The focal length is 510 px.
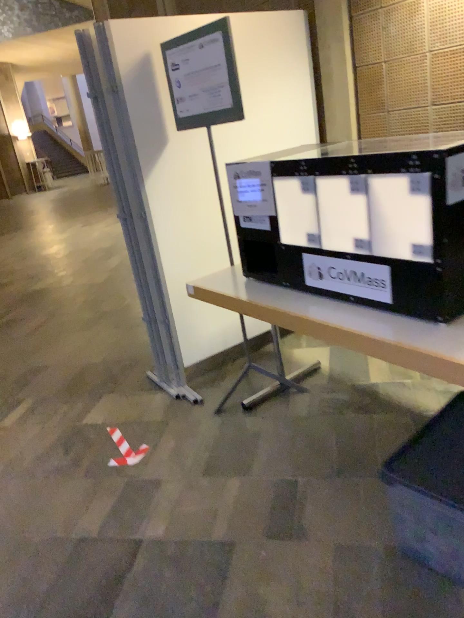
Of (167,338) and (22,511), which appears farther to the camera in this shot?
(167,338)

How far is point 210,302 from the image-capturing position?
2.26 meters

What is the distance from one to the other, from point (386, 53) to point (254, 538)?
94.7 inches

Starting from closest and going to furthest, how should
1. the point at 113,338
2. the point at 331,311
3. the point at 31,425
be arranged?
the point at 331,311 → the point at 31,425 → the point at 113,338

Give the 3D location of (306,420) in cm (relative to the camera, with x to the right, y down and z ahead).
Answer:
(38, 58, 253)

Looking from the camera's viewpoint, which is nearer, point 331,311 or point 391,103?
point 331,311

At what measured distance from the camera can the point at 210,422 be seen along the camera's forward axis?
8.68 ft

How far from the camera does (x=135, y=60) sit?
94.1 inches

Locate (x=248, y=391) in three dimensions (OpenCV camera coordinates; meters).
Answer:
(0.10, 0.50, 2.89)

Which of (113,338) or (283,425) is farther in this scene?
(113,338)

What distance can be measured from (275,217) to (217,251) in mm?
945

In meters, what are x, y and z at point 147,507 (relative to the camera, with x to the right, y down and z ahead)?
(-0.35, 0.85, 2.12)

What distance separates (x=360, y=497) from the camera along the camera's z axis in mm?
1965

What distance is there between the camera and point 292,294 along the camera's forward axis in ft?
6.70

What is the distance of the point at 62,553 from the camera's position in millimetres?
1950

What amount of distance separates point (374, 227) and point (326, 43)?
1.76 m

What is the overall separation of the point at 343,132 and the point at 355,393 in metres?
1.55

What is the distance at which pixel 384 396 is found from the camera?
102 inches

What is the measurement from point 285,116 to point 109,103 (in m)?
1.04

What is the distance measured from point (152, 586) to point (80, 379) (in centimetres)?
191

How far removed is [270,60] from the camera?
112 inches

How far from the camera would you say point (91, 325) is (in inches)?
173

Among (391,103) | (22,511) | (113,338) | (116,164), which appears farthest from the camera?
(113,338)
